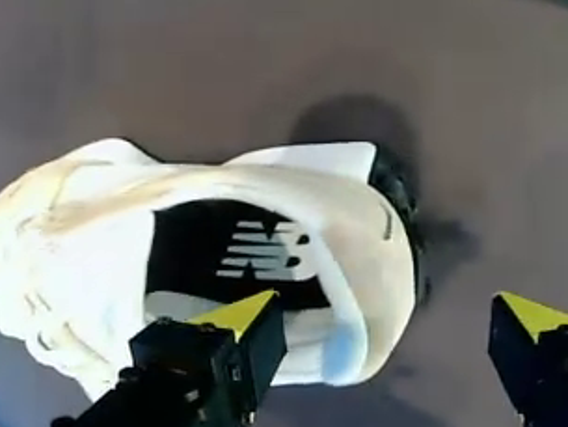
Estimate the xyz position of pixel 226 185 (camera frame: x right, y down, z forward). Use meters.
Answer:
(-0.020, -0.009, 0.137)

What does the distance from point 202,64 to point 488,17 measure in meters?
0.167

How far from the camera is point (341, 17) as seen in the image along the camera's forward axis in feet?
0.630

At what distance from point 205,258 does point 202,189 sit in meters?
0.064

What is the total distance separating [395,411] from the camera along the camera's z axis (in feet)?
0.795

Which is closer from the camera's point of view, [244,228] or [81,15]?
[244,228]

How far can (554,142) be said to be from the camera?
18.4cm

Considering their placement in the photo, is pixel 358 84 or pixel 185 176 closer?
pixel 185 176

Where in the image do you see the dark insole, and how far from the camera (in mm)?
(233, 250), 189 mm

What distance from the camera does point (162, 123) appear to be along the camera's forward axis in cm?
22.4

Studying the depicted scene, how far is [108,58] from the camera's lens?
22.3cm

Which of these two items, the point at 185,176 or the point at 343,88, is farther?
the point at 343,88

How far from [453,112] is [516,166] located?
0.049 m

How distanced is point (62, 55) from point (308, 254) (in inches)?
8.53

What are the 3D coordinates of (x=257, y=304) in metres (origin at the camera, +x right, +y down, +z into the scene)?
(-0.009, 0.028, 0.118)

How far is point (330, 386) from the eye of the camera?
0.803ft

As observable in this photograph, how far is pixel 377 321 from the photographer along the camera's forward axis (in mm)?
107

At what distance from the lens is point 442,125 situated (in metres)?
0.195
